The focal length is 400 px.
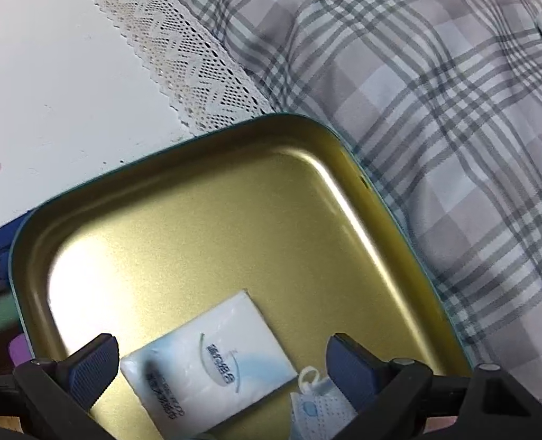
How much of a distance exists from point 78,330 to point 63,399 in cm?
13.5

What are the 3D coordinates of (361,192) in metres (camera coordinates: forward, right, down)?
(0.226, 0.053, -0.016)

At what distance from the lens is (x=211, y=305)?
20.8 cm

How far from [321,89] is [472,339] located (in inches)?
6.80

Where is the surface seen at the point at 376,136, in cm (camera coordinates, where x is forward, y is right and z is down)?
(22.2, 6.2, -4.9)

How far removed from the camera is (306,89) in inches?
9.71

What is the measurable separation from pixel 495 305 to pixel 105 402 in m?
0.21

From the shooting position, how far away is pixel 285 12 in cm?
24.5

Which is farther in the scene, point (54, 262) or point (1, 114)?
point (1, 114)

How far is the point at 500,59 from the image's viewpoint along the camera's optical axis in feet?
0.71

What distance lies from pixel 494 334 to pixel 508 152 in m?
0.10

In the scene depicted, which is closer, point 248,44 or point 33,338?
point 33,338

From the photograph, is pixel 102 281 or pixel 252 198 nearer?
pixel 102 281

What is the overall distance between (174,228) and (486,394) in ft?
0.59

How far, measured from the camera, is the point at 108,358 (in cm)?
12.0

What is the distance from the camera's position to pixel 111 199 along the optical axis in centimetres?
21.3

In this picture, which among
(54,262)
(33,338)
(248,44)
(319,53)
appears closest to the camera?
(33,338)

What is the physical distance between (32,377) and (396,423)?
8.3cm

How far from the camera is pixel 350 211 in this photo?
0.780 ft

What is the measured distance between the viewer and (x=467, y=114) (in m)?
0.20

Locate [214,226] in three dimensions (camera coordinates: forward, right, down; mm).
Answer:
(225, -32, 4)

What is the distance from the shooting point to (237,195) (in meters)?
0.23

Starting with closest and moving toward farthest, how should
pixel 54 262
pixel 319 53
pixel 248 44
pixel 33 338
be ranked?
pixel 33 338 → pixel 54 262 → pixel 319 53 → pixel 248 44
